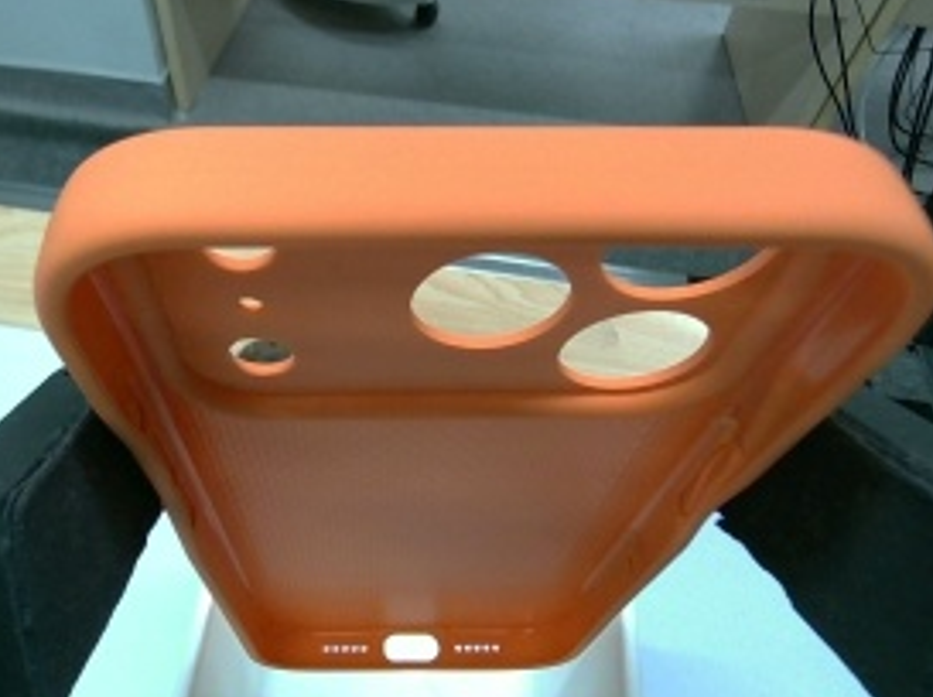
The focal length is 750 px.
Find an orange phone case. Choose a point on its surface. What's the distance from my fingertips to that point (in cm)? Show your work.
Where the fingertips would meet: pixel (430, 384), depth ~ 11.2 cm
Orange phone case: pixel (435, 486), depth ~ 9.8 cm
Ahead = object depth - fingertip depth = 9.8 - 11.2 = -1.4 cm
Right of the fingertips ~ 0.0 cm
Down from the fingertips ~ 1.3 cm
Total distance = sqrt(ahead**2 + right**2 + down**2) = sqrt((-1.4)**2 + 0.0**2 + 1.3**2) = 1.9 cm
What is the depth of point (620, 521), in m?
0.110
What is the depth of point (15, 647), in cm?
6.6
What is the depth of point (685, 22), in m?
1.788
